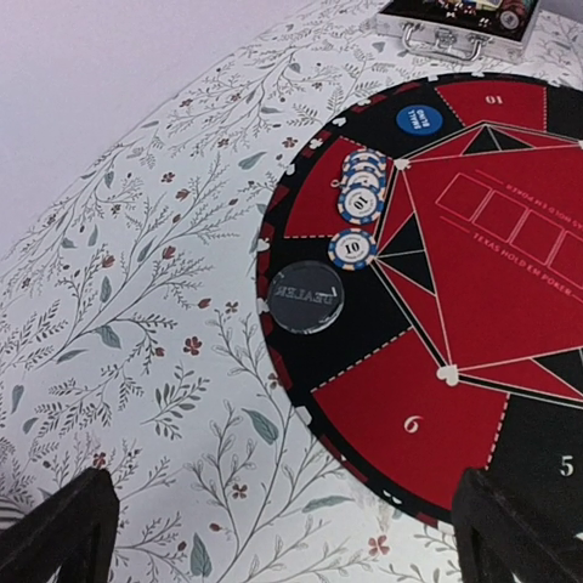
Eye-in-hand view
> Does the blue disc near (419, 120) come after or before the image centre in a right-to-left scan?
before
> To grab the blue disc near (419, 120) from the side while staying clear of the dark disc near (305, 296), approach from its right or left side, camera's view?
right
